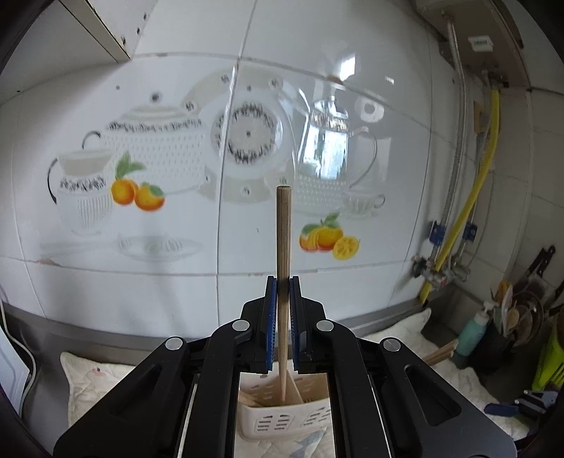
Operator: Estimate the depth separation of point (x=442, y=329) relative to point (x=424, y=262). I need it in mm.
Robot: 97
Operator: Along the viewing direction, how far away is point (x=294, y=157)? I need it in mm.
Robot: 234
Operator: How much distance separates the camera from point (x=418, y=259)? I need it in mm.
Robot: 375
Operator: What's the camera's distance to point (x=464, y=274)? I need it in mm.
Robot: 365
